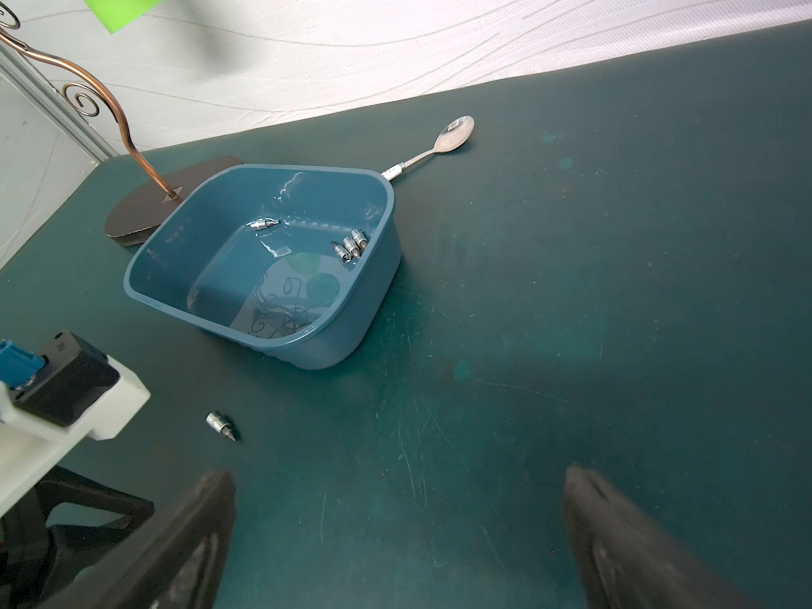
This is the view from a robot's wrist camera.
Query: Should the TCP slide left or right to align with the storage box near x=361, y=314?
Result: left
Query: Tell me the distance from the viewpoint to the storage box.
Result: 268 mm
